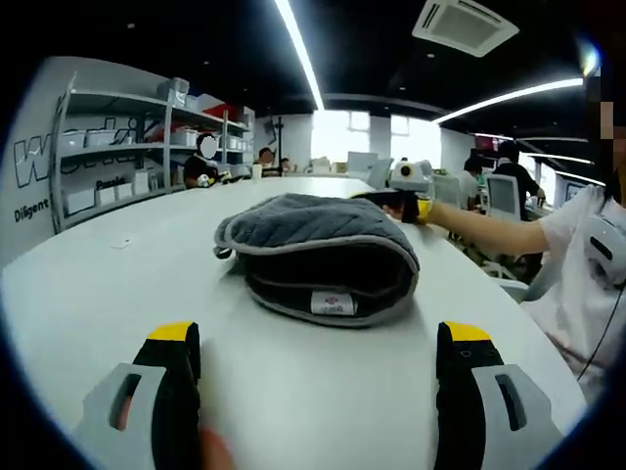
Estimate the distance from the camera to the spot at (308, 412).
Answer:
around 7.6 centimetres
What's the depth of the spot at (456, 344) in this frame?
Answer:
around 7.5 centimetres
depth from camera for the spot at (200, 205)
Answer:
around 61.1 centimetres
